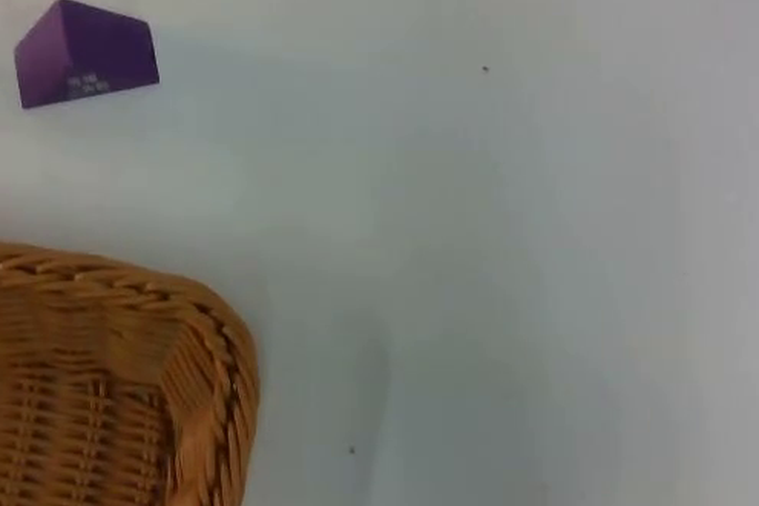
- the triangular block @ 85,54 grip opening: 1.5 inches
- the triangular block @ 85,54 actual length: 2.3 inches
- the triangular block @ 85,54 camera distance: 14.6 inches
